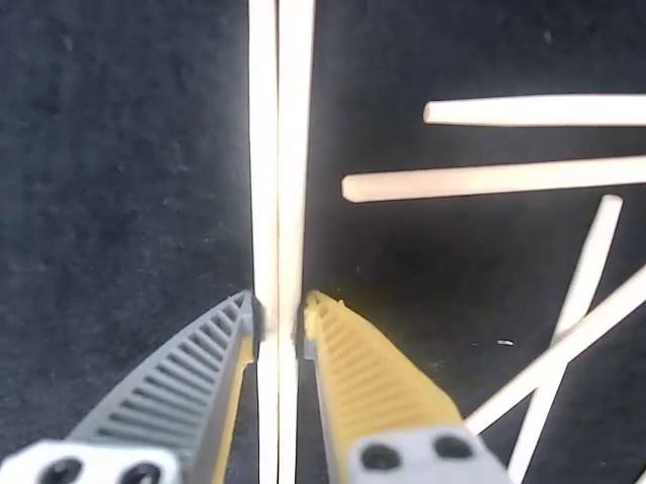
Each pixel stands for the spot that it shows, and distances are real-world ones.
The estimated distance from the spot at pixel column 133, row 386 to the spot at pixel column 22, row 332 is seven centimetres.
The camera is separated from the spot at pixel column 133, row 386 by nine centimetres.
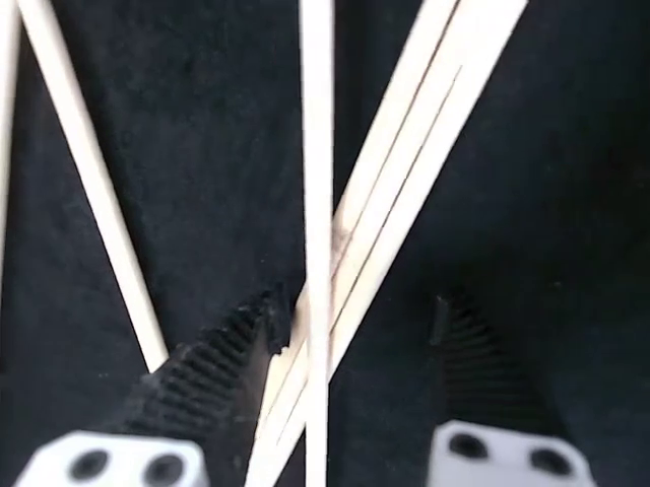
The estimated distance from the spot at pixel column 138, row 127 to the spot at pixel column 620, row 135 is eleven centimetres.
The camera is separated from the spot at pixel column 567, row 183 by eleven centimetres.
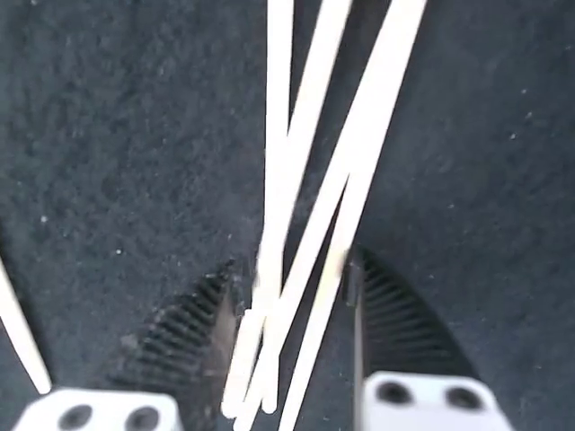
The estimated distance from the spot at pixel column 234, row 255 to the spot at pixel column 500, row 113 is nine centimetres.
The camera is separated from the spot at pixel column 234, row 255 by thirteen centimetres.
